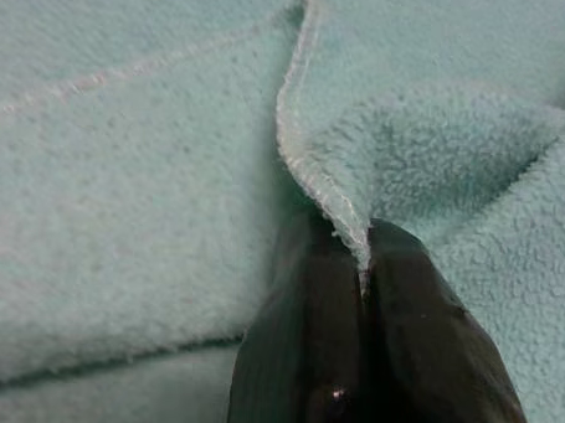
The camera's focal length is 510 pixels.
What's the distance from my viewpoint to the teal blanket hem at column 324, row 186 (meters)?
0.087 m from the camera.
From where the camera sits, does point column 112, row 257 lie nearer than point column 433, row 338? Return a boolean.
false
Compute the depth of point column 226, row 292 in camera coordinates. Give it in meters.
The depth is 0.086 m.
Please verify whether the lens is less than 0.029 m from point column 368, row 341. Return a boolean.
false
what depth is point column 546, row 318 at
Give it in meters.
The depth is 0.098 m.
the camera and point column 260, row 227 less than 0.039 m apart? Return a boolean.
false
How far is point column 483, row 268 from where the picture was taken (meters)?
0.093 m.
